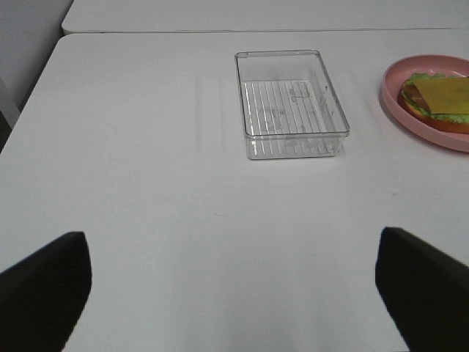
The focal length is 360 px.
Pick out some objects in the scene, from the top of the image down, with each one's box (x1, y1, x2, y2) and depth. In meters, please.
- clear plastic basket: [235, 50, 350, 159], 0.554 m
- pink plate: [381, 55, 469, 153], 0.594 m
- sandwich: [397, 73, 469, 133], 0.516 m

